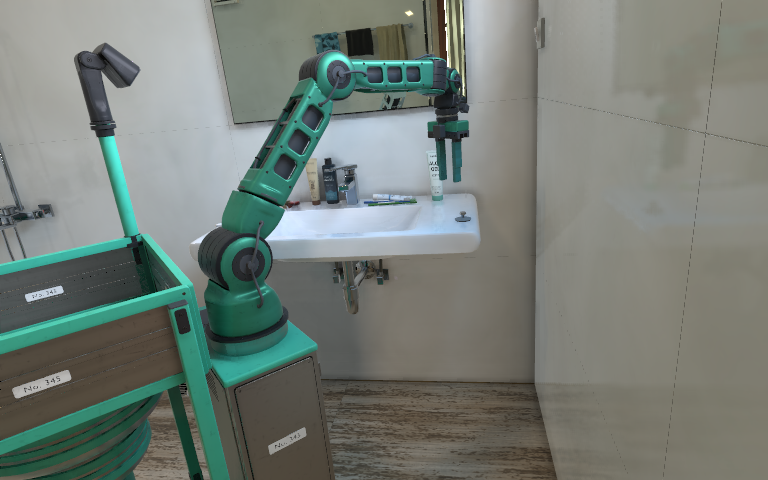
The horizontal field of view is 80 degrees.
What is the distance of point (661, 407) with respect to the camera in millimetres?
644

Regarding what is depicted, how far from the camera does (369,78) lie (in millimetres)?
1083

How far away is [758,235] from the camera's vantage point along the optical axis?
413mm

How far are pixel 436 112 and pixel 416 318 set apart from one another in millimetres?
975

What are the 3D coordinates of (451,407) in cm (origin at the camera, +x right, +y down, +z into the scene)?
(28.1, 69.7, 189.7)

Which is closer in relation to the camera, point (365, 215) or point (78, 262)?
point (78, 262)

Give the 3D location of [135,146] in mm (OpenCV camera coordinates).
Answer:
(-1052, -396, 1930)

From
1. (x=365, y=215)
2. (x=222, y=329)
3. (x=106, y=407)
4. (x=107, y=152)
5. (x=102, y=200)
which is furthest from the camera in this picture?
(x=102, y=200)

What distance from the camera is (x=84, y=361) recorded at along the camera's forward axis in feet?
2.282

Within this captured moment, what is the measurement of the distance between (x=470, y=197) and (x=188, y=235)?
1246mm

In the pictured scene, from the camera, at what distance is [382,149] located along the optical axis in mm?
1765

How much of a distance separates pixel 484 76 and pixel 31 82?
6.104 feet

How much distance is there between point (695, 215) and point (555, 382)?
1.087 m

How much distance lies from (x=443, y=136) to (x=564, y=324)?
63.9cm

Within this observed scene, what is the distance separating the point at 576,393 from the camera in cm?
117.9

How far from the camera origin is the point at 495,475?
1551 mm

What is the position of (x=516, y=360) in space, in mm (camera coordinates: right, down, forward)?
(572, 520, 1968)

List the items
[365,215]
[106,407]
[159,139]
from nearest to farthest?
[106,407] → [365,215] → [159,139]

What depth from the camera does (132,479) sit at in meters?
0.982

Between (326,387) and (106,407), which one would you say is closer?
(106,407)

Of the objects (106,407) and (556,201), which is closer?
(106,407)

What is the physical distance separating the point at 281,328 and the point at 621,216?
2.325ft

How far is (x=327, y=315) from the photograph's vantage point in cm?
204.8
